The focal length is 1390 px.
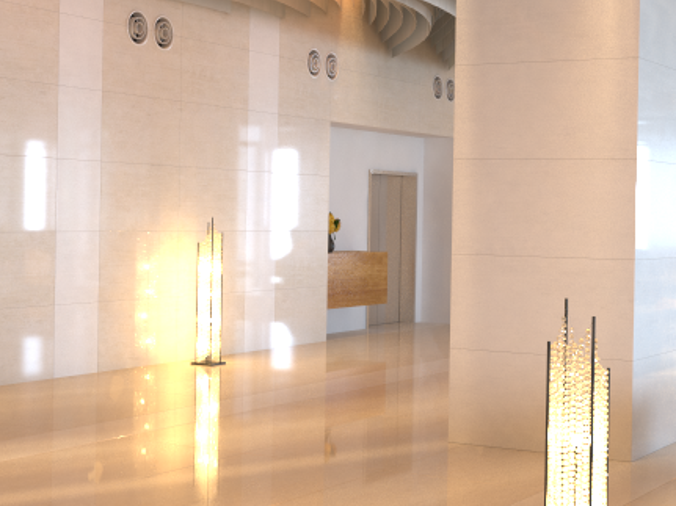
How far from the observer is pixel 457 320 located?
30.2 feet

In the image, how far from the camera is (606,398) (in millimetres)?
5125

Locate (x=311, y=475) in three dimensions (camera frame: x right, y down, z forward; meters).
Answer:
(-0.15, 1.27, 7.99)

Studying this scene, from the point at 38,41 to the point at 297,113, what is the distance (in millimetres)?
4291

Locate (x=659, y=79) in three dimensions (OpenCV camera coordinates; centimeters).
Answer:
(207, -112, 893)

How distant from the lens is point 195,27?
45.9ft

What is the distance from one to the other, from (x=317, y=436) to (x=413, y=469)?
1286 millimetres

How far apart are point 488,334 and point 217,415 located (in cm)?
229

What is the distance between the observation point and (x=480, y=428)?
359 inches

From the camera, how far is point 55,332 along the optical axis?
12.3 meters

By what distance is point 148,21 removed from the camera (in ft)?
43.8

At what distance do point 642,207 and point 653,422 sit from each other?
1.42 meters

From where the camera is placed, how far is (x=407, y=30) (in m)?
16.2

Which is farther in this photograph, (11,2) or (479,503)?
(11,2)

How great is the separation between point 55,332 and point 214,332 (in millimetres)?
1821

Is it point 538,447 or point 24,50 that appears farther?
point 24,50

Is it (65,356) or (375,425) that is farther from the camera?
(65,356)

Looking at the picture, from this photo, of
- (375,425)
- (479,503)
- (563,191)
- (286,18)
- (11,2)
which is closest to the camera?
(479,503)

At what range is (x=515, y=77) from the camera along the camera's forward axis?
353 inches

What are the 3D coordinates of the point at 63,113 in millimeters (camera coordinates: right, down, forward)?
(-2442, -1242, 12332)

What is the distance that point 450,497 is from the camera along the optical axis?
7445 millimetres

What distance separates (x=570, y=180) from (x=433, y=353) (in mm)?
6631

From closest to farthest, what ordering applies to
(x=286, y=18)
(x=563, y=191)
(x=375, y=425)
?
(x=563, y=191) < (x=375, y=425) < (x=286, y=18)
